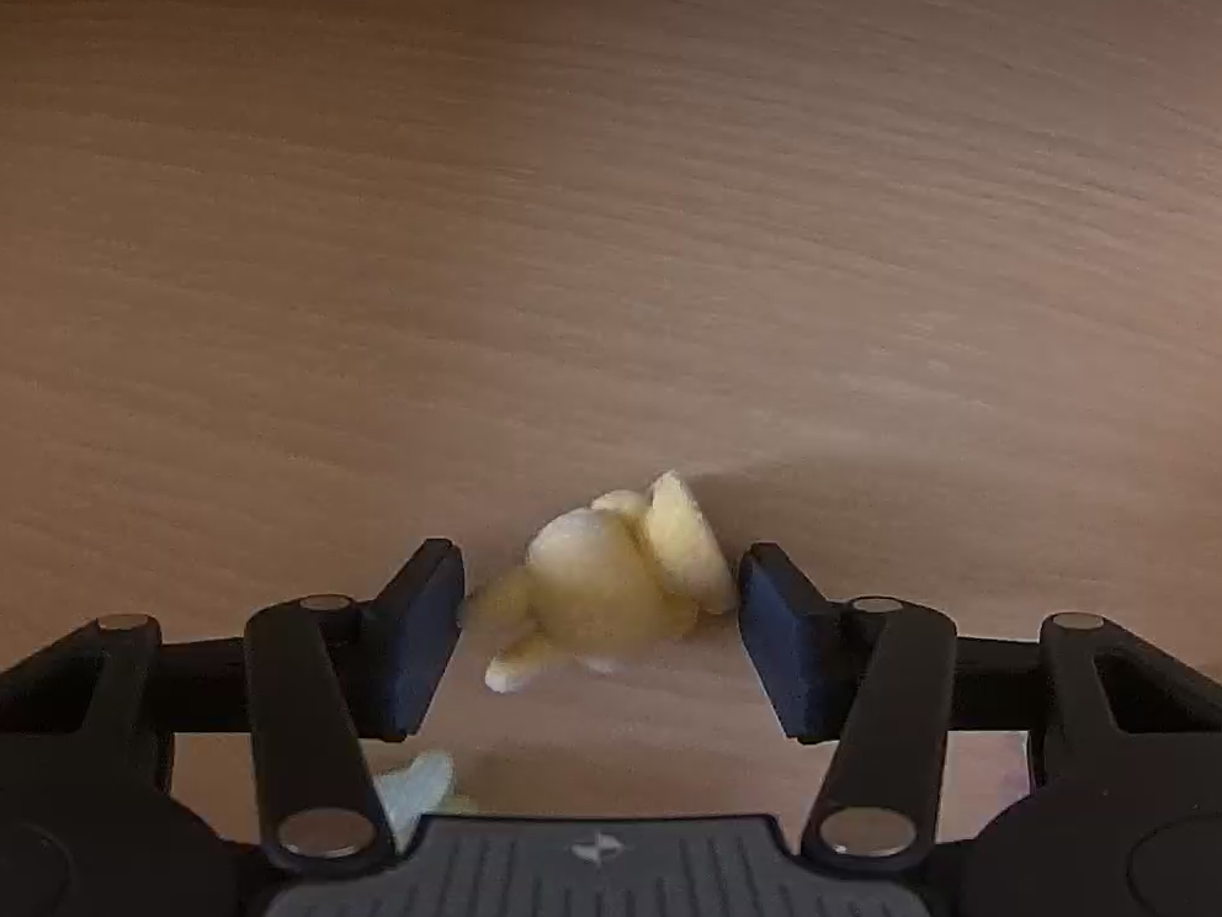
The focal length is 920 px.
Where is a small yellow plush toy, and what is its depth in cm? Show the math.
Pixel: (615, 578)
Endpoints: (557, 517), (624, 659)
Apparent size = √((624 − 557)² + (659 − 517)²) = 157 px
True size ≈ 2.6 cm
Distance = focal length × true size / apparent size = 920 × 2.6 / 157 = 15.2 cm
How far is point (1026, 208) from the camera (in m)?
0.166
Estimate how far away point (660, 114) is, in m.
0.171
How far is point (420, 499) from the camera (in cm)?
16.1
